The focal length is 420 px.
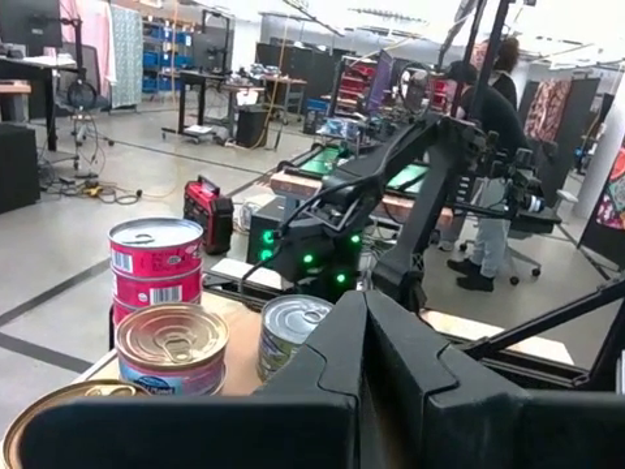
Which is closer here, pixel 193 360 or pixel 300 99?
pixel 193 360

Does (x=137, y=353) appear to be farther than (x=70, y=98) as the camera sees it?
No

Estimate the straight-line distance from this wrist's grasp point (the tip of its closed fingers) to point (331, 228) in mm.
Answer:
432

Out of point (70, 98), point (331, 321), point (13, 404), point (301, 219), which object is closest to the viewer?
point (331, 321)

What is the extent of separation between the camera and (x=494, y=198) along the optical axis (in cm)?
191.9

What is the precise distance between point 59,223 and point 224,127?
3.173m

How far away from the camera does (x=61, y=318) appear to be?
2078 mm

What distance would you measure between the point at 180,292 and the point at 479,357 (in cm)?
55.7

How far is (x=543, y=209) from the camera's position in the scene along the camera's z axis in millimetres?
1537

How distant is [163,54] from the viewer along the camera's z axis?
5558 millimetres

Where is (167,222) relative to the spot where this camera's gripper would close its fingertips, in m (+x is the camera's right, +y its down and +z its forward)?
(-0.165, -0.033, 0.336)

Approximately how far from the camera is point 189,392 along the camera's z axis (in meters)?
0.319

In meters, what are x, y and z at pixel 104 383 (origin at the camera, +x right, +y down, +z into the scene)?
(-0.149, 0.107, 0.306)

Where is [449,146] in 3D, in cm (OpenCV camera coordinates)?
(20.8, -13.3, 63.1)

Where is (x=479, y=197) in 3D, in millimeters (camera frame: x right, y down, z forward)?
(790, -175, 1960)

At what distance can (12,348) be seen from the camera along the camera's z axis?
1.837m

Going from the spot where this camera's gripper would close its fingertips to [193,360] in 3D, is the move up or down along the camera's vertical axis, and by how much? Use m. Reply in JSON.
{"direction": "down", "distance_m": 0.074}

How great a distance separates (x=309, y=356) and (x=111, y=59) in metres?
5.861

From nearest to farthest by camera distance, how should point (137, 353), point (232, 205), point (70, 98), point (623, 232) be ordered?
point (137, 353)
point (232, 205)
point (623, 232)
point (70, 98)

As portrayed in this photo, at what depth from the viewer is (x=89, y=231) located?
3040mm

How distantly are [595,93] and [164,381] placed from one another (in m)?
5.420

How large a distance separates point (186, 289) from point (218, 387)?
0.354 feet

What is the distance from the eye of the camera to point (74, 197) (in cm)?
359.8

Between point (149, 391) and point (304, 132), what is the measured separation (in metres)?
5.473

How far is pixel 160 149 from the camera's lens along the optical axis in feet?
17.488

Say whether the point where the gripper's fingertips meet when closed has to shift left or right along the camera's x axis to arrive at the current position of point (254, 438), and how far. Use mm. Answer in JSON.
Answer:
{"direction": "left", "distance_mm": 19}

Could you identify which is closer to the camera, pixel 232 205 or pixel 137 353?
pixel 137 353
